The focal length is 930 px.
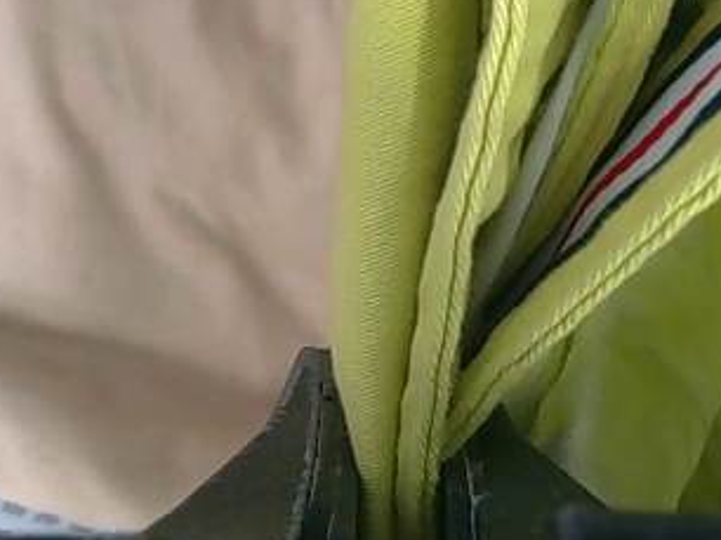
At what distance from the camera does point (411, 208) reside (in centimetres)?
9.4

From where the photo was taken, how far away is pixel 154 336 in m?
0.309

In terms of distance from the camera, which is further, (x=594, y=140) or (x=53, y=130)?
(x=53, y=130)

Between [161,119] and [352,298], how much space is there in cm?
20.7

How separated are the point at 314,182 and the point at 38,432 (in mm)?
114

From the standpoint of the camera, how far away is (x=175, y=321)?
1.010ft

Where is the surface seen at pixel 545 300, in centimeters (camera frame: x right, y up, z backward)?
(2.0, -0.3, -9.8)

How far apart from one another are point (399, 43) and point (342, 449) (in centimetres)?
4.3

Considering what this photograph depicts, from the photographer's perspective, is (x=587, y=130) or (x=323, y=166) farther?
(x=323, y=166)

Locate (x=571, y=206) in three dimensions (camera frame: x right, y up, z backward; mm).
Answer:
(25, 8, -108)

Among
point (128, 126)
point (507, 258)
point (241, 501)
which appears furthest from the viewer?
point (128, 126)

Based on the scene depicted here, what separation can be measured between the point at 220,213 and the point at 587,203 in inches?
8.11

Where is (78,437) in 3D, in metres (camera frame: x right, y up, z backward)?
(-0.087, -0.052, -0.292)

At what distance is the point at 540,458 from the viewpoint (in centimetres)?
9.5

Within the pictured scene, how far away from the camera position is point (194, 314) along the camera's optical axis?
307mm

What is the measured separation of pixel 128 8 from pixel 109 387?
0.119m

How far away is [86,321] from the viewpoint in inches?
12.15

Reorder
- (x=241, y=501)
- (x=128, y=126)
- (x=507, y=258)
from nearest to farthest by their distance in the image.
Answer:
(x=241, y=501), (x=507, y=258), (x=128, y=126)

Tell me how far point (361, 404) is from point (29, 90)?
22.6cm

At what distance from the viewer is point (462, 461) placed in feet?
0.310

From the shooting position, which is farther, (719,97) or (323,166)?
(323,166)

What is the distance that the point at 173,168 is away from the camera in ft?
0.964

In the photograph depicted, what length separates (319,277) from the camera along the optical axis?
30.4 centimetres
